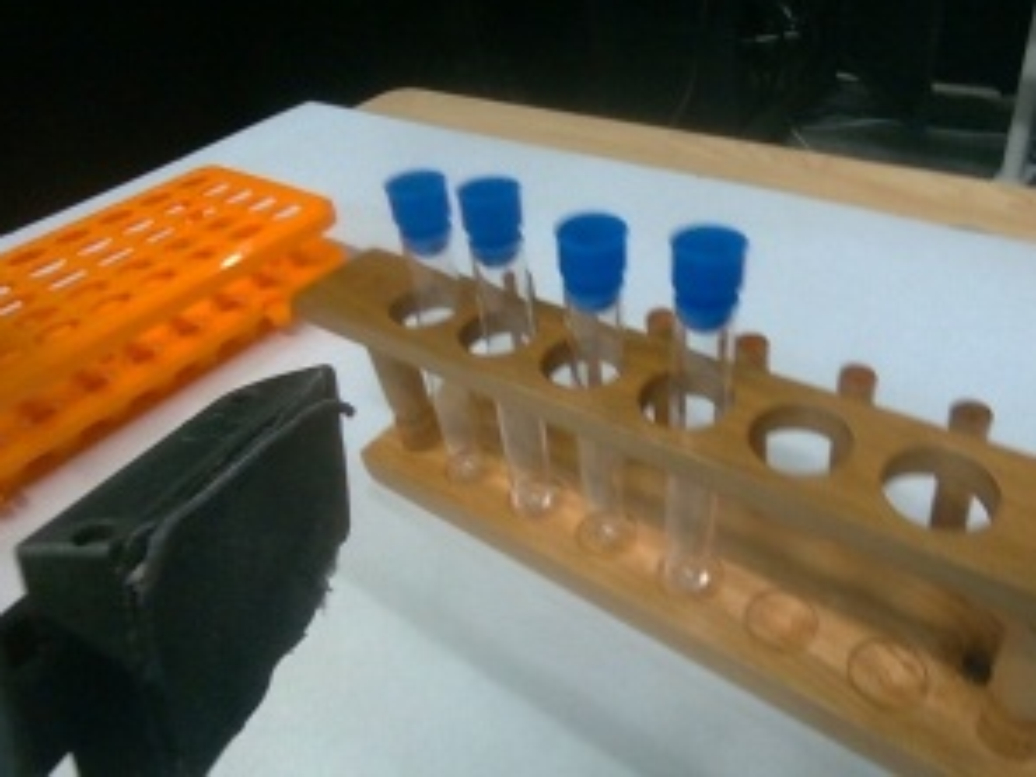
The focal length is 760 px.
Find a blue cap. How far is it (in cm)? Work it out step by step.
Position in the image: (586, 232)
Edge pixels: (591, 215), (591, 309)
Size in pixels = 309 - 215 = 94 px
Physical size: about 2.1 cm
Depth = focal length * physical size / size in pixels = 760 * 2.1 / 94 = 17.0 cm
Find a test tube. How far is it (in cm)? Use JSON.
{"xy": [488, 194], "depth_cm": 19.0}
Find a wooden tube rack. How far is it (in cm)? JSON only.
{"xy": [866, 610], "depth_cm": 21.1}
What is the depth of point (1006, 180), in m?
1.620
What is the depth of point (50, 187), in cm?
102.8
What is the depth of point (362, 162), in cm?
54.2
